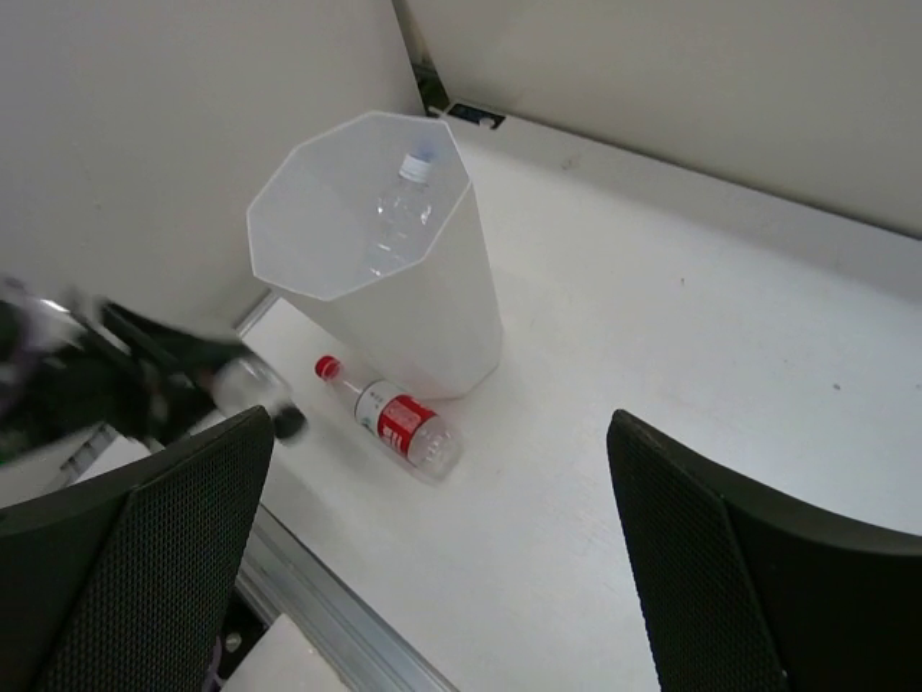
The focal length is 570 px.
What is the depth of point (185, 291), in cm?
83.0
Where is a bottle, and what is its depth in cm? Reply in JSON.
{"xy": [411, 428], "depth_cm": 63.8}
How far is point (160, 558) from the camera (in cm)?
9.6
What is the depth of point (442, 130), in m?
0.53
